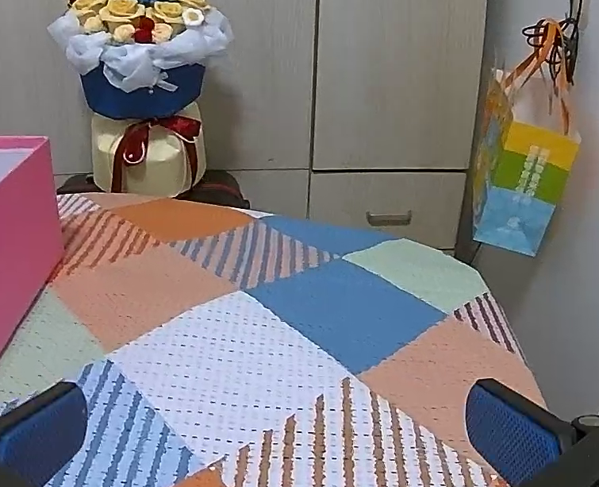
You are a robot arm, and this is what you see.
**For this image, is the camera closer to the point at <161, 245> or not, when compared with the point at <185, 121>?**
yep

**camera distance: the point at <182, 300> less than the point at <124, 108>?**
yep

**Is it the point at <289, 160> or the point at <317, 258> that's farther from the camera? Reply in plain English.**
Seen from the camera, of the point at <289, 160> and the point at <317, 258> the further one is the point at <289, 160>.

